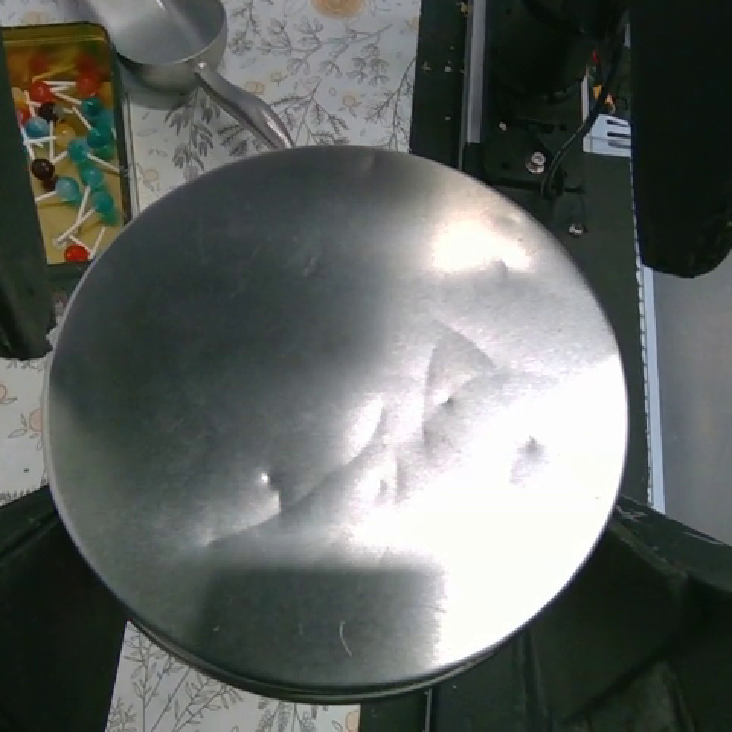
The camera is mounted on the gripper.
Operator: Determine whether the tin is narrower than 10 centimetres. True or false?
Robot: True.
